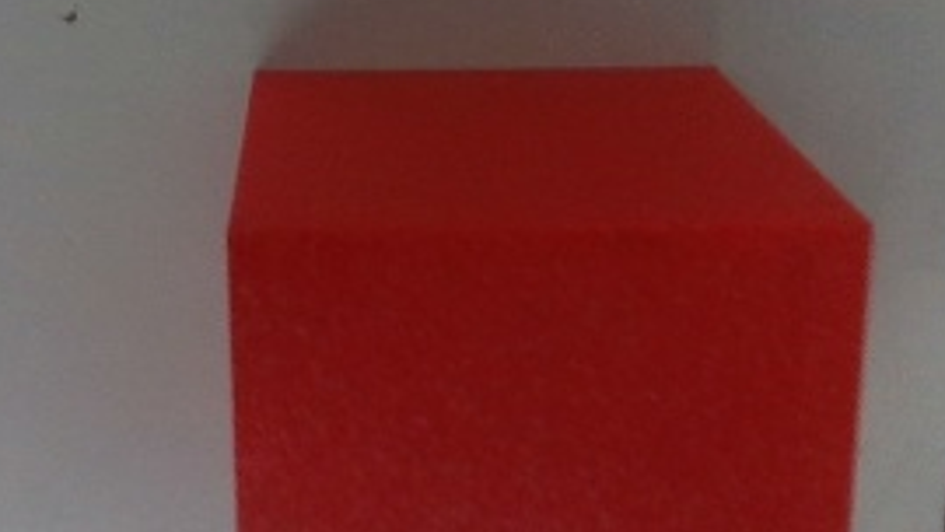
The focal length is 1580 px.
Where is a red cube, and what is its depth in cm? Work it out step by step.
Pixel: (554, 253)
Edge pixels: (236, 413), (855, 413)
Apparent size = 855 − 236 = 619 px
Actual size ≈ 5.0 cm
Depth = focal length × actual size ÷ apparent size = 1580 × 5.0 ÷ 619 = 12.8 cm
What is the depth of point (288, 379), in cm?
12.7
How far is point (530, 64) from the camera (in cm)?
16.5
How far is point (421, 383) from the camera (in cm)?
12.7
